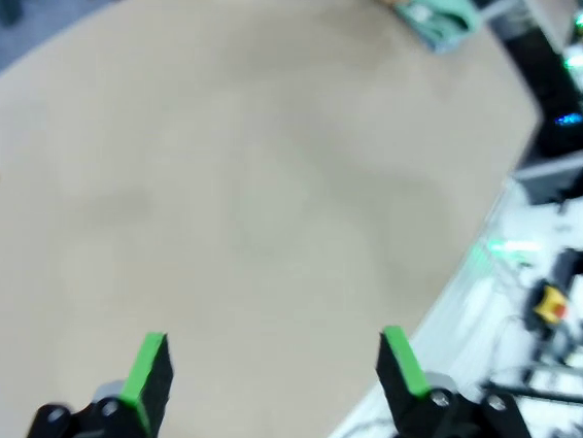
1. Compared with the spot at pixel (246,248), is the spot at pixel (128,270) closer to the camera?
Yes
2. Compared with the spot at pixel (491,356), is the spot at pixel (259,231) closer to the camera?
Yes
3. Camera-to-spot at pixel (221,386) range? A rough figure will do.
15 in
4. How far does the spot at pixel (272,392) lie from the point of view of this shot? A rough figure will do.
16 in
